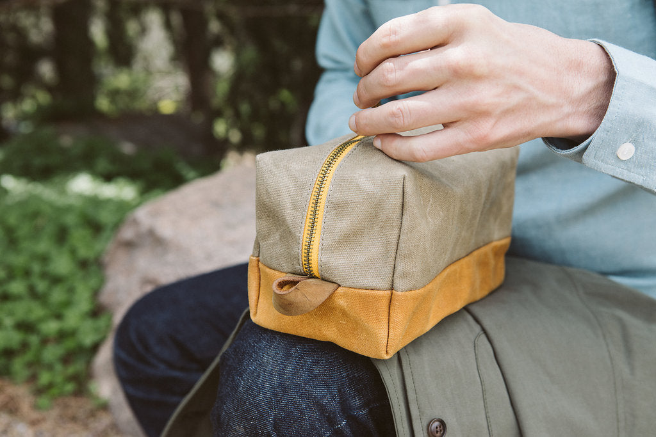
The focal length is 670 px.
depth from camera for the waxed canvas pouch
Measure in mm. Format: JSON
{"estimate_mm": 427}
